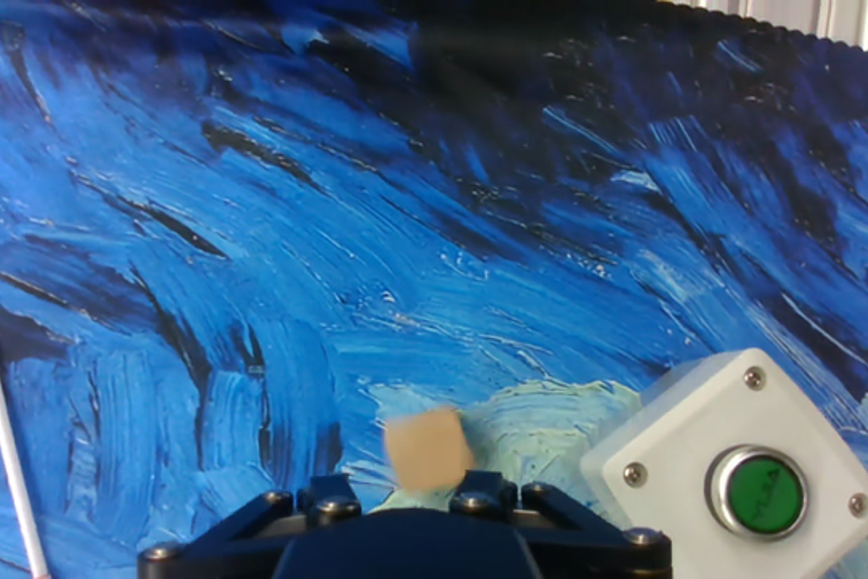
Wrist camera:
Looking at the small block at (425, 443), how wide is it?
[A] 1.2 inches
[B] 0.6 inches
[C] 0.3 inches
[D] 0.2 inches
[A]
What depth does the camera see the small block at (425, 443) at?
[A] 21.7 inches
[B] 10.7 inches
[B]
